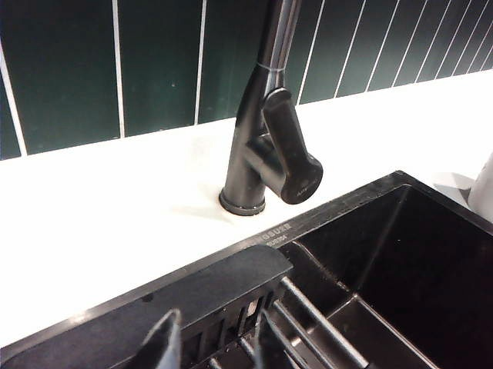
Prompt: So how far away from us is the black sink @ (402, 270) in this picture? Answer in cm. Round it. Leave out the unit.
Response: 47

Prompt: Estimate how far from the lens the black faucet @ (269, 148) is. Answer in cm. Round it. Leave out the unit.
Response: 28

